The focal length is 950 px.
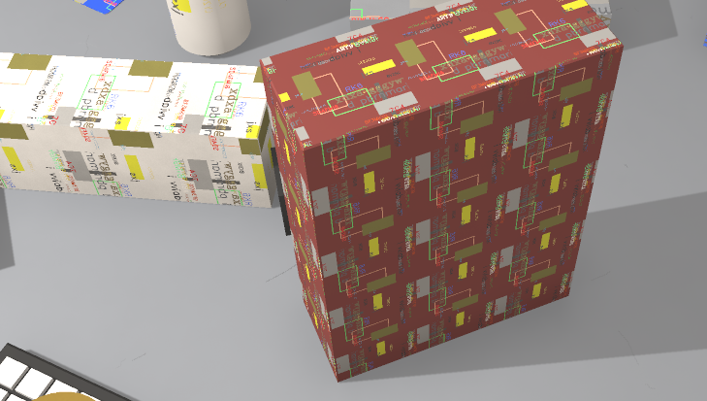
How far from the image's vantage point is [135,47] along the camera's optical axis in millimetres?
772

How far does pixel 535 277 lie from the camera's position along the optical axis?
1.861 feet

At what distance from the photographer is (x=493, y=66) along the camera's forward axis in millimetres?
432

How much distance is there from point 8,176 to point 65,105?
0.082 m

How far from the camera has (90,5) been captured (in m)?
0.807

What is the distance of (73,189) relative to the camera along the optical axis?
2.214 ft

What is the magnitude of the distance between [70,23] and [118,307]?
0.294 metres

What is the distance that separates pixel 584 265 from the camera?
0.616m

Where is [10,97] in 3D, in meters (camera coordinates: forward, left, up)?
(0.639, 0.231, 0.069)

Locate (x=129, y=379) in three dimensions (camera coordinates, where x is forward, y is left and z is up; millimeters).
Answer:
(583, 138, -110)

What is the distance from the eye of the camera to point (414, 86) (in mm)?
427

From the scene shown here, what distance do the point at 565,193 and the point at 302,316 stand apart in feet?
0.622

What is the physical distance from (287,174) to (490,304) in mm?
164

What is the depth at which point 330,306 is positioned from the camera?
0.507m

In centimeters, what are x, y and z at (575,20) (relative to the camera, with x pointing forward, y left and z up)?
(44.8, -10.4, 8.4)

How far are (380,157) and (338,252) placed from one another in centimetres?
6.5

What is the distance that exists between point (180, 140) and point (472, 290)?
21.2cm

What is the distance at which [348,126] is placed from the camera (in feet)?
1.360
